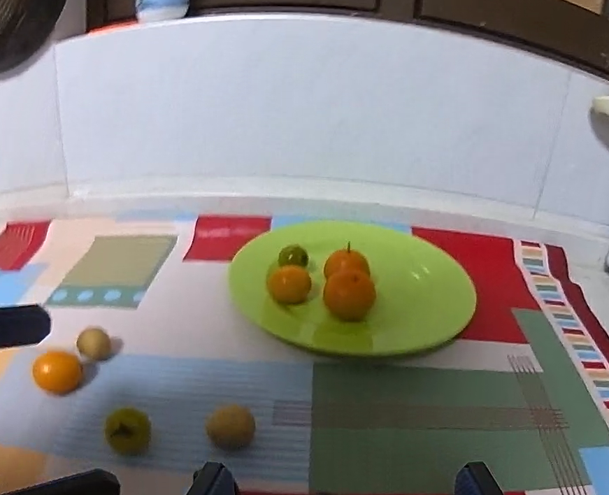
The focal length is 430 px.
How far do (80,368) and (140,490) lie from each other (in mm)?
105

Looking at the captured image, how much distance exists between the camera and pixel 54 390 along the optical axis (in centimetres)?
24.9

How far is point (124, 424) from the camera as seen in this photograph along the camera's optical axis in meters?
0.213

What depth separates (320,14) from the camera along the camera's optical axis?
44.7 cm

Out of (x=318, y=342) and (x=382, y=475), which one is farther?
(x=318, y=342)

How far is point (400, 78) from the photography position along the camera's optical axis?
1.383 ft

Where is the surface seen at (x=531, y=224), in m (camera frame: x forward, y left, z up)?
(0.467, -0.266, 0.040)

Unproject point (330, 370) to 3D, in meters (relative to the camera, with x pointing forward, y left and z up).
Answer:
(0.291, -0.018, -0.085)

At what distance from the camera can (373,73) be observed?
1.382 ft

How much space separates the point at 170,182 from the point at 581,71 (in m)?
0.487

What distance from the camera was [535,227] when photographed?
18.27 inches

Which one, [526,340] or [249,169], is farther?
[249,169]

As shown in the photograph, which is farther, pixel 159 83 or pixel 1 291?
pixel 159 83

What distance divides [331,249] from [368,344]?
15.4 centimetres

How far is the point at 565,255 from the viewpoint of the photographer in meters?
0.472

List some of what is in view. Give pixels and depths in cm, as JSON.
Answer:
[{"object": "yellow-green fruit", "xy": [126, 430], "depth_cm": 21.2}, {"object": "tan fruit", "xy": [231, 426], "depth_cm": 22.0}, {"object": "green plate", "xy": [429, 292], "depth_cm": 36.9}]

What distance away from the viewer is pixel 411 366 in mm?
298

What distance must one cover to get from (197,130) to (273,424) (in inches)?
13.24
